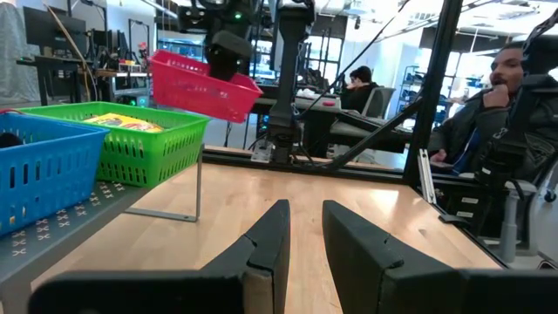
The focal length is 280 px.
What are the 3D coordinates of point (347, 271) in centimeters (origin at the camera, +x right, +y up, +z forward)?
(1.9, -3.1, 7.9)

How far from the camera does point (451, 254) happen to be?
462mm

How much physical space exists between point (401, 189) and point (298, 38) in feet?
1.524

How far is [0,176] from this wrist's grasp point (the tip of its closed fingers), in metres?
0.173

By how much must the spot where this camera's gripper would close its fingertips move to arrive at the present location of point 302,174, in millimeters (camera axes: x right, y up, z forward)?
(46, -20, 655)

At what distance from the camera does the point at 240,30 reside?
16.85 inches

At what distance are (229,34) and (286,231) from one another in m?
0.358

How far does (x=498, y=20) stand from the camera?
4113mm

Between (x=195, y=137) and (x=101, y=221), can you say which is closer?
(x=101, y=221)

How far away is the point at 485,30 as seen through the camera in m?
4.171

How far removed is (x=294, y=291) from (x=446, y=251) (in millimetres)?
291

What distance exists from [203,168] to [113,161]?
18.43 inches

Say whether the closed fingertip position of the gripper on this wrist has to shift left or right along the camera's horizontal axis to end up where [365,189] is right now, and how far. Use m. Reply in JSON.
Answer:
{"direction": "right", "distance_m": 0.202}

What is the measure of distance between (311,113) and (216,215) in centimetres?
68.4

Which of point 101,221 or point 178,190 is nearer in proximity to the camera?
point 101,221

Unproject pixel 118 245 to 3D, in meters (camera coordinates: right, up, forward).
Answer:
(-0.225, -0.118, 0.385)

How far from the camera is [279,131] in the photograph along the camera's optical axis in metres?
0.754

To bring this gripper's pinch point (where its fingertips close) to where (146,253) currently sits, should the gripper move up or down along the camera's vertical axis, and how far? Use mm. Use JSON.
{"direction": "down", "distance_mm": 107}

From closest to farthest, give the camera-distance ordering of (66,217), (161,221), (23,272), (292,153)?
(23,272) → (66,217) → (161,221) → (292,153)

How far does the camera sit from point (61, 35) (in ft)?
11.543

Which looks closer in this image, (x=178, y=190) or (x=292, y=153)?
(x=178, y=190)

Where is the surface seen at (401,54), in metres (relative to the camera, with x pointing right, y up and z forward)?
(1.760, 1.541, 4.114)

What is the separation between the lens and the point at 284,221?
0.278 ft

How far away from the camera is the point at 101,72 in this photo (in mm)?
3576

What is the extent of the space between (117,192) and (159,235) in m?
0.203

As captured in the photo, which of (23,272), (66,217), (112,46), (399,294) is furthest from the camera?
(112,46)

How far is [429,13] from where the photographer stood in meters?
3.975
